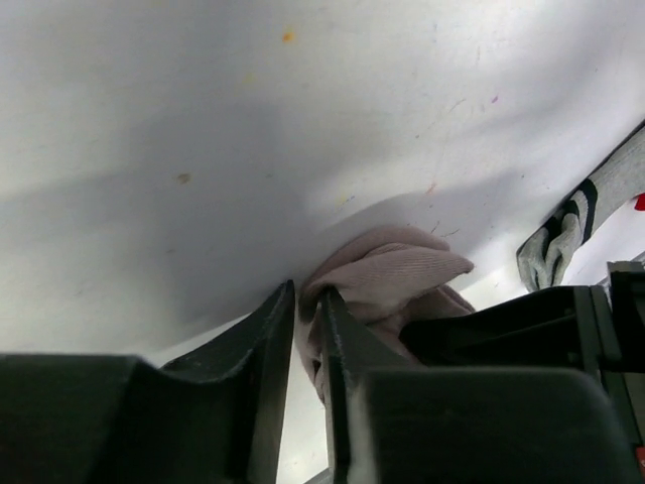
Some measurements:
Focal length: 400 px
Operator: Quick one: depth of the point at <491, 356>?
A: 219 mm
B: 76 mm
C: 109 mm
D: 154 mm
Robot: D
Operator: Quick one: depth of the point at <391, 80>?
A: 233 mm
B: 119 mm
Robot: B
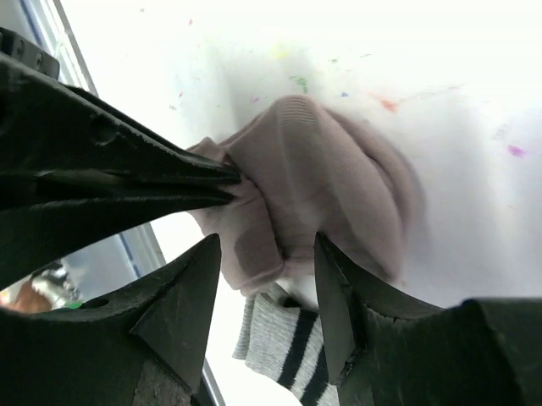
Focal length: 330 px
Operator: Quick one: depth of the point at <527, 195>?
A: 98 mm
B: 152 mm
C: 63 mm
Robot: A
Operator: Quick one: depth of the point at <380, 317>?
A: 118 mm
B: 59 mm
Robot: B
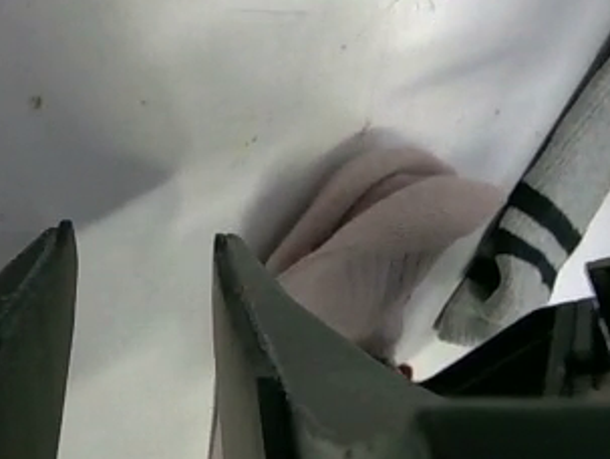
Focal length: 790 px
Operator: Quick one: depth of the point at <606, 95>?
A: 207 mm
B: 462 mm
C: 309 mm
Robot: C
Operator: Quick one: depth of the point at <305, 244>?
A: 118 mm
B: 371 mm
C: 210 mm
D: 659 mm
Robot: C
